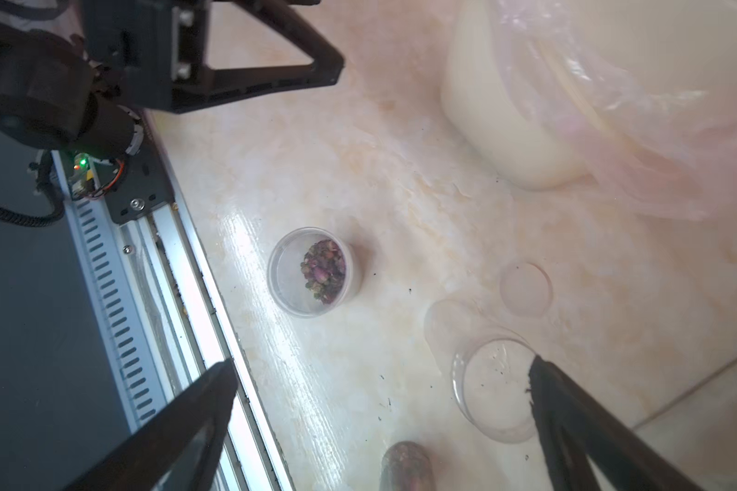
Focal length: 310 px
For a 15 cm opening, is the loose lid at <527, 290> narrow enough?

yes

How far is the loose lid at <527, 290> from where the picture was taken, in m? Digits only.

0.351

